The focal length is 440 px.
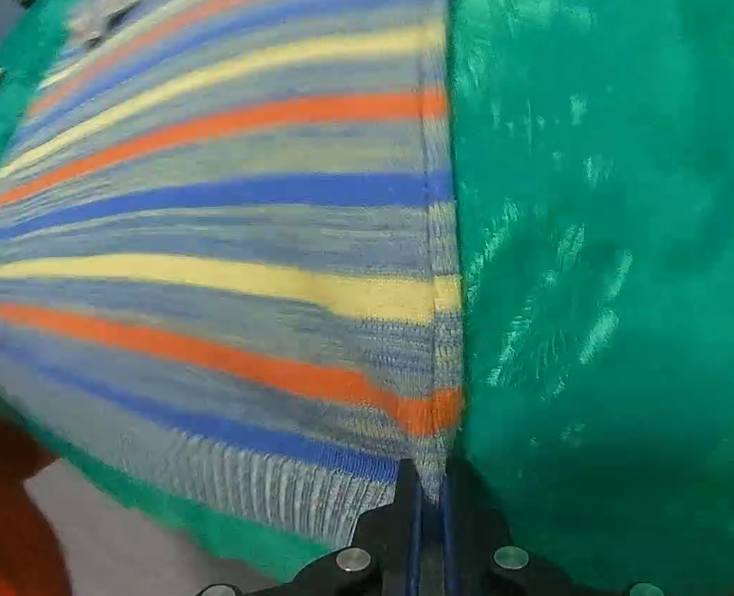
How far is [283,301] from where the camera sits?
114mm

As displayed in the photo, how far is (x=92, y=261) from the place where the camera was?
0.153m

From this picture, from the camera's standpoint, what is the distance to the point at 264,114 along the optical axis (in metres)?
0.123

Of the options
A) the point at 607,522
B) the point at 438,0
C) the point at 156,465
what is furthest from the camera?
the point at 156,465

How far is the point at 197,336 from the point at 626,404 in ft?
0.387

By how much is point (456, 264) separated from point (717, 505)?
86mm

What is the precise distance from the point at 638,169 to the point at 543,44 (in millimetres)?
41

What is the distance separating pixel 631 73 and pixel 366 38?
74 millimetres

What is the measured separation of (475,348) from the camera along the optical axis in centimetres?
9.7

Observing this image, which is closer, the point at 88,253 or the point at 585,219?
the point at 585,219

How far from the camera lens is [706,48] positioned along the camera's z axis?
77 mm

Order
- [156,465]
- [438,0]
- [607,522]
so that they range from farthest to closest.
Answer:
[156,465]
[438,0]
[607,522]

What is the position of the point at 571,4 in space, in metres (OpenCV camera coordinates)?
(0.051, -0.083, 0.089)

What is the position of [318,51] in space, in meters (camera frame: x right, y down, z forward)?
(-0.017, -0.077, 0.119)

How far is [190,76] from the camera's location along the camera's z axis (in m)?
0.142

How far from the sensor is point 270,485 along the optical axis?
11.5 centimetres

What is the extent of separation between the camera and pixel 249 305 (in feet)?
0.388

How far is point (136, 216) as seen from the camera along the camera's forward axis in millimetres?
144

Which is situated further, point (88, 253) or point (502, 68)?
point (88, 253)

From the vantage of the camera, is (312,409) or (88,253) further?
(88,253)

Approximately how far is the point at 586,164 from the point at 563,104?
0.017m

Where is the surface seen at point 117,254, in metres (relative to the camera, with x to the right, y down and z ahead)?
(-0.096, -0.019, 0.146)

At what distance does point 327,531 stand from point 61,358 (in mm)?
143
